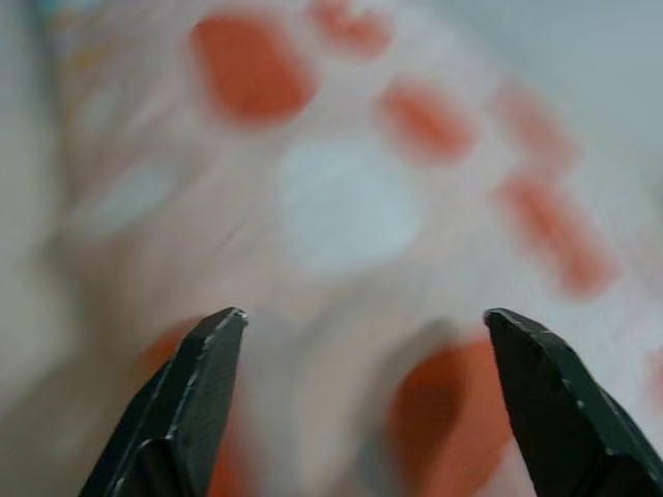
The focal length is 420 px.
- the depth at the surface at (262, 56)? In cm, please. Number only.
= 19
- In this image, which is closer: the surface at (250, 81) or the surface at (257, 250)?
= surface at (257, 250)
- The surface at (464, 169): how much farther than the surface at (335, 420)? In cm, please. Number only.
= 6
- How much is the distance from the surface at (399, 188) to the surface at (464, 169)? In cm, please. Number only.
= 4
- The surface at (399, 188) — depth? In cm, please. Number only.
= 16
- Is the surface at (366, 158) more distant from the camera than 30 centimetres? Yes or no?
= no
